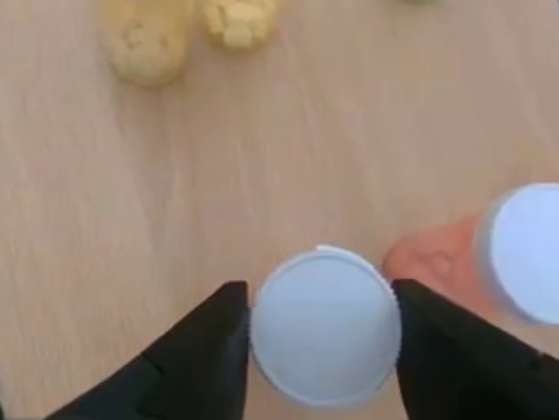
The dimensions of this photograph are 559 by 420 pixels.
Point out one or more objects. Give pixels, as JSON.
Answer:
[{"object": "white-capped bottle", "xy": [325, 324]}]

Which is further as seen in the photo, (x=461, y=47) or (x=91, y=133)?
(x=461, y=47)

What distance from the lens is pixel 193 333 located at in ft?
0.263

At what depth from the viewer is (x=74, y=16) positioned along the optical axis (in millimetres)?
164

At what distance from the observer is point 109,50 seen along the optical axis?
0.154m

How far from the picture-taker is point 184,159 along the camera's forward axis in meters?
0.164

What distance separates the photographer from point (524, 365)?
0.235 ft

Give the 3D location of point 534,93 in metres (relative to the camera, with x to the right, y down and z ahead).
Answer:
(0.082, -0.037, 0.186)

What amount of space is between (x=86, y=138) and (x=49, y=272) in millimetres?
38

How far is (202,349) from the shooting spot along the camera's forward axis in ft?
0.245

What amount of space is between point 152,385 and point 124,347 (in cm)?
9.6

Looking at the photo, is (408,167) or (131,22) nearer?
(131,22)

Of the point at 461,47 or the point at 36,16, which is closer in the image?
the point at 36,16

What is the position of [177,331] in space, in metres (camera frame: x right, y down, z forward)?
(-0.014, 0.017, 0.080)

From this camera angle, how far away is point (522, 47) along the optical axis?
18.8 cm

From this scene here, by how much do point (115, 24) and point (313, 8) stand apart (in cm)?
6.9

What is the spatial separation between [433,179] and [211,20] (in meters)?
0.081

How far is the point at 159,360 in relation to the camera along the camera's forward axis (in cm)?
7.1
